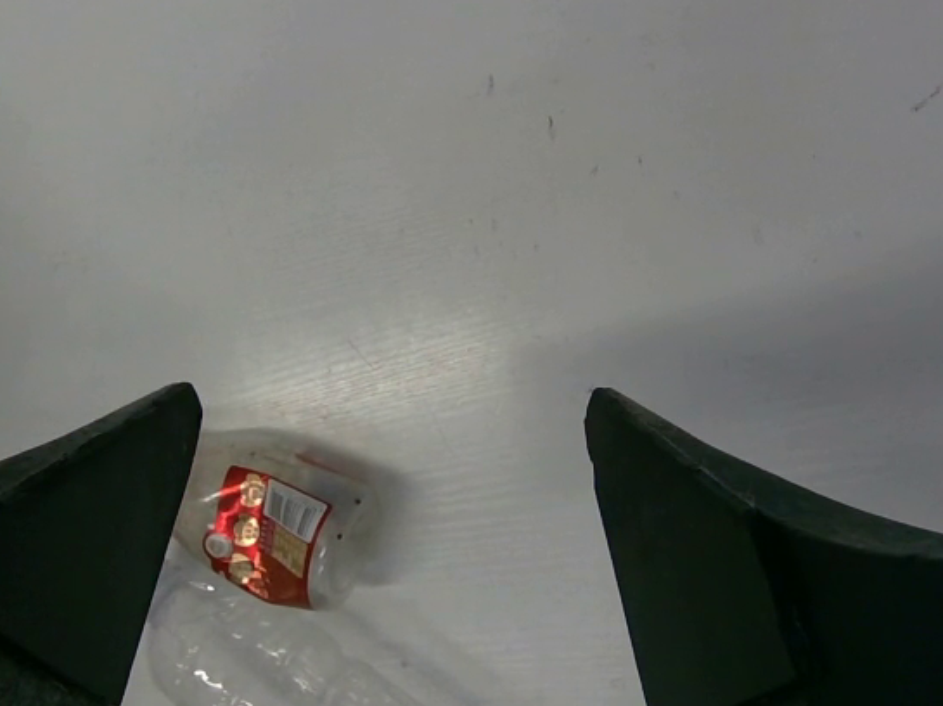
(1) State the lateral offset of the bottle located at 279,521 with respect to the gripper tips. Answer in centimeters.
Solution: Just about 5.3 cm to the left.
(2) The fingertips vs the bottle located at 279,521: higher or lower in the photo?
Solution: The fingertips are higher in the photo.
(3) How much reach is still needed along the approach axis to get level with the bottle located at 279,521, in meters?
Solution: 0.040 m in the pointing direction.
